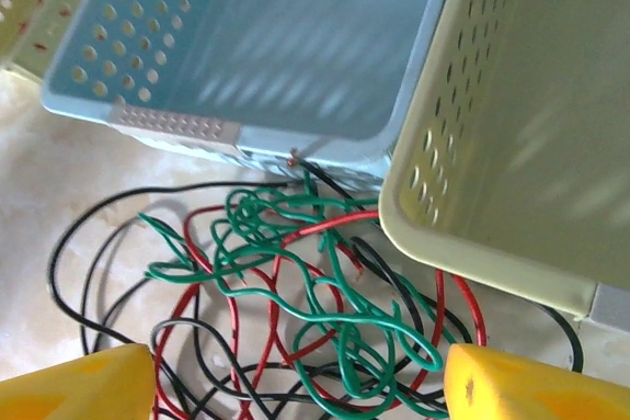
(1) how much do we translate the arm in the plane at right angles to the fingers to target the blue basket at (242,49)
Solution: Shift it 0.038 metres to the left and 0.038 metres up.
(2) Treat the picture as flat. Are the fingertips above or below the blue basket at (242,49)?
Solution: In the picture, the fingertips are below the blue basket at (242,49).
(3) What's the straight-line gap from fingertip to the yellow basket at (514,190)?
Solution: It's 0.157 metres.
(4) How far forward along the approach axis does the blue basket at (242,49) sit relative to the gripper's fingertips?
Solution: 0.251 metres more.
